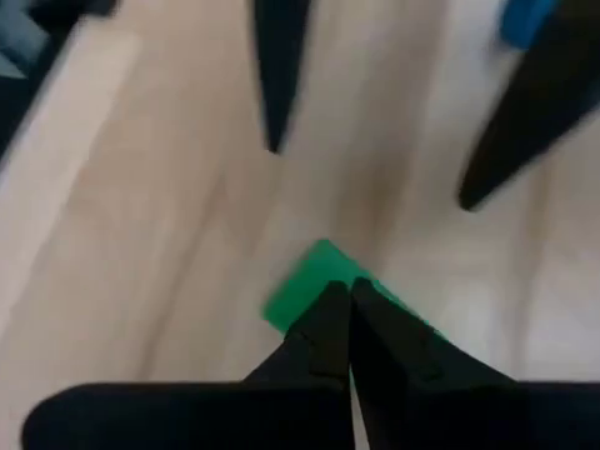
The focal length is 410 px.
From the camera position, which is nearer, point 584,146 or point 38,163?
point 584,146

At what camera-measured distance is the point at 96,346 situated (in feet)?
0.498

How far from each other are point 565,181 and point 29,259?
0.687ft

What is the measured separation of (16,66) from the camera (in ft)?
0.706

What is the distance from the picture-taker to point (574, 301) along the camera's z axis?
0.121 metres

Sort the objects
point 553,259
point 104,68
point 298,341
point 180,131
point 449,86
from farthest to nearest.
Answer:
point 104,68 > point 180,131 > point 449,86 > point 553,259 > point 298,341

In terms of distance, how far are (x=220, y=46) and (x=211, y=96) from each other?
0.028 meters

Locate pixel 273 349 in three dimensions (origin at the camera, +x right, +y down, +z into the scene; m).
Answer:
(-0.009, 0.042, 0.137)

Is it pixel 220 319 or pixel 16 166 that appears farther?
pixel 16 166

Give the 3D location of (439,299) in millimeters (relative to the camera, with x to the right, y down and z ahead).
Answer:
(45, 24, 130)

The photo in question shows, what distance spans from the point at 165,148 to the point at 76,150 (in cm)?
4.6

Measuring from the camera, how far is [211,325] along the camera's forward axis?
0.473 feet

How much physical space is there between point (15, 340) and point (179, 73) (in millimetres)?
132

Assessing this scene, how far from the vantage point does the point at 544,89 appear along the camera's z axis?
9.6cm

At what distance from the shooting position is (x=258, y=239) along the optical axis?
0.151m

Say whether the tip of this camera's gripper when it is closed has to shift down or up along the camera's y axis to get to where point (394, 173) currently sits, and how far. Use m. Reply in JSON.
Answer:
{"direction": "up", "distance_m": 0.038}

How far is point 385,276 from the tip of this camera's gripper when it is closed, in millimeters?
32

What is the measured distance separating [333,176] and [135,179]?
0.085 meters

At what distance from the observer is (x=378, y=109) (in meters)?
0.158

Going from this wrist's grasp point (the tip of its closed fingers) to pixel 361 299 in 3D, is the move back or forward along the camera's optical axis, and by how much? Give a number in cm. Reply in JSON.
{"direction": "back", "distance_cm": 1.7}

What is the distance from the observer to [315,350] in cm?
6.7

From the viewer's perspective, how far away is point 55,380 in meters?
0.151

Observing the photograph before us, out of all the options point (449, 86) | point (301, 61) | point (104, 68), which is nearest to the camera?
point (301, 61)

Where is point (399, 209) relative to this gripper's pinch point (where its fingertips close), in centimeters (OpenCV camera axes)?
(2.2, -2.5, 3.4)

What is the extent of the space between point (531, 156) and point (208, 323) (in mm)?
114

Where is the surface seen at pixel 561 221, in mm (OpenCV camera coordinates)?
(85, -1, 129)

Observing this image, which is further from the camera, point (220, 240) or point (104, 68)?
point (104, 68)
